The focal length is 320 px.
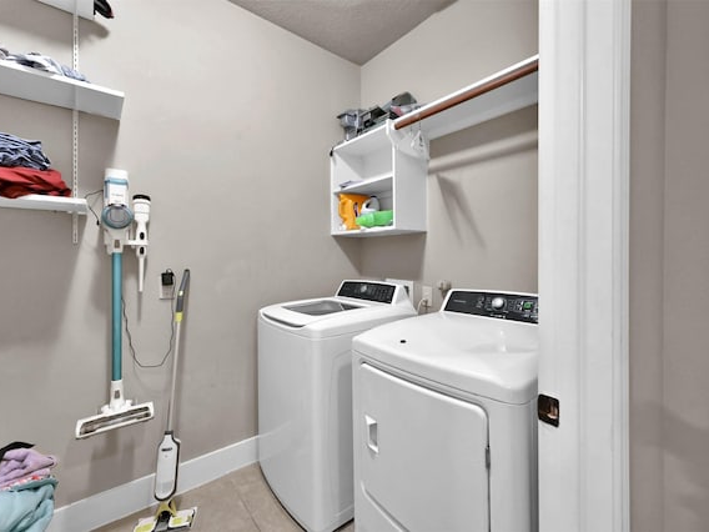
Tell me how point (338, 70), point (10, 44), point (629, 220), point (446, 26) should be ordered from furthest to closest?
point (338, 70)
point (446, 26)
point (10, 44)
point (629, 220)

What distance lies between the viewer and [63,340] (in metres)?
1.47

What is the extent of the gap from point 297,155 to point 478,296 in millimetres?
1472

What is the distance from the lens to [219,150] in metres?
1.88

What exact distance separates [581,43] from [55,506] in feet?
8.11

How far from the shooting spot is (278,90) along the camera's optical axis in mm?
2098

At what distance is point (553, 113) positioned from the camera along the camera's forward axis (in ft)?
1.99

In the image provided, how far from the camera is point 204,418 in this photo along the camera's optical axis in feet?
6.02

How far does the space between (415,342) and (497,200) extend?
0.97m

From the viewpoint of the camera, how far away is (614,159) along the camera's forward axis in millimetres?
543

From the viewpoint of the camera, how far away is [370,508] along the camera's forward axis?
119 cm

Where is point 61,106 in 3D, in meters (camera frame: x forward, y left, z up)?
(1.47, 1.31, 0.71)

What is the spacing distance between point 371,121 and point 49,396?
7.33 ft

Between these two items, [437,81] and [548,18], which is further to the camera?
[437,81]

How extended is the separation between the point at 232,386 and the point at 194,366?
262 mm

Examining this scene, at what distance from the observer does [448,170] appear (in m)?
1.89

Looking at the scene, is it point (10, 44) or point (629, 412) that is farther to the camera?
point (10, 44)

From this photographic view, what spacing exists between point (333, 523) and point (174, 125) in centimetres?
210

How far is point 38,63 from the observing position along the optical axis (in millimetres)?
1202

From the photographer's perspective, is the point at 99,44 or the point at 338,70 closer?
the point at 99,44

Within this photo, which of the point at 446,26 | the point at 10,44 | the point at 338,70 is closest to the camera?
the point at 10,44

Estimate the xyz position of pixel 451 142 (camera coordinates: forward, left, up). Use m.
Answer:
(1.88, -0.57, 0.73)

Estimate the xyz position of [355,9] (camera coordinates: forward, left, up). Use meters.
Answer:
(1.94, 0.00, 1.55)
